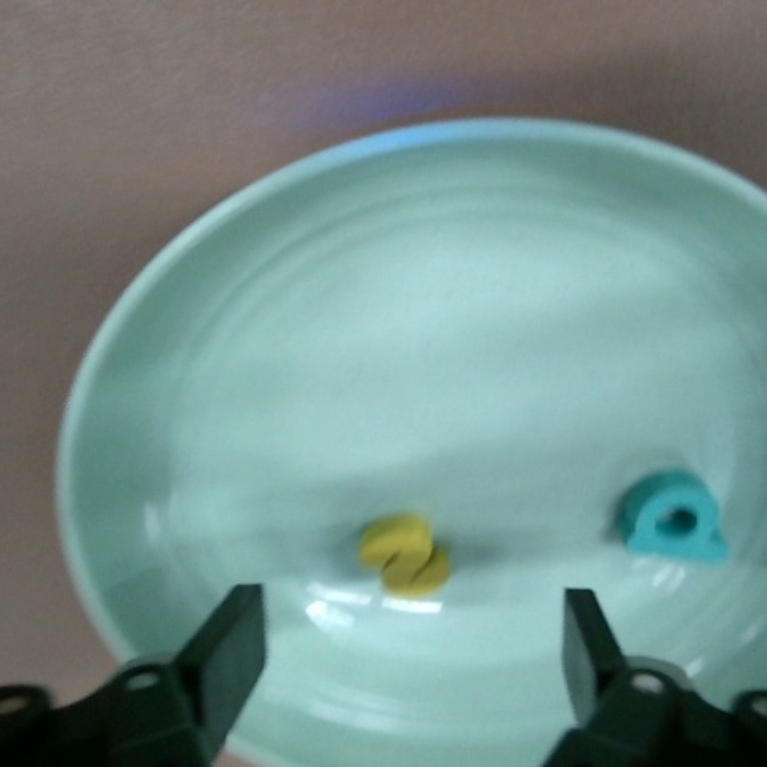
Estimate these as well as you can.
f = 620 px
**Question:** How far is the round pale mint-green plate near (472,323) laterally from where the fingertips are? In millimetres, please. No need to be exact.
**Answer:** 14 mm right.

